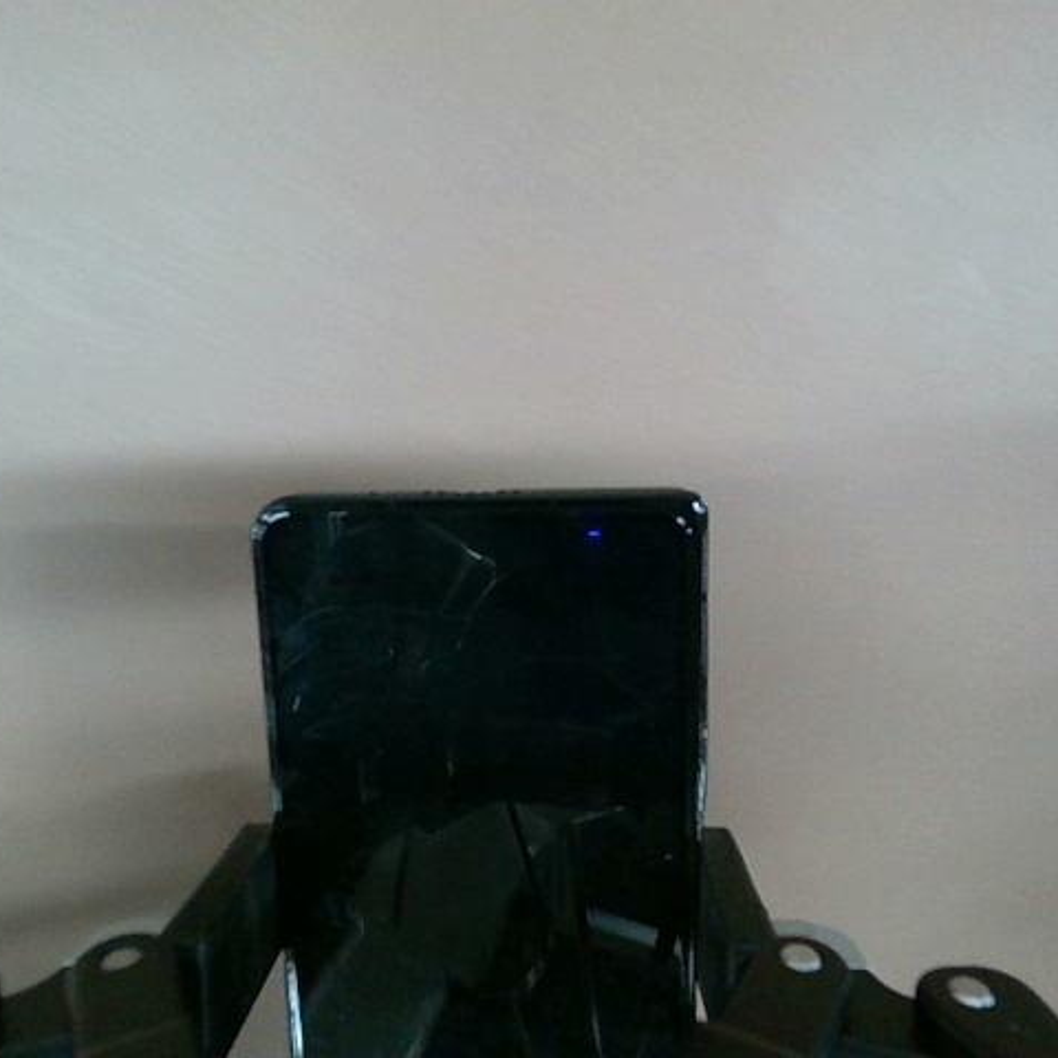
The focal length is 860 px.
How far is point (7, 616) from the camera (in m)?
0.176
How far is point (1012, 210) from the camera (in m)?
0.242
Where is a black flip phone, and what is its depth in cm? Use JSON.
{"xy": [483, 660], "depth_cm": 13.0}
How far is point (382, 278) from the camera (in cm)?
18.9
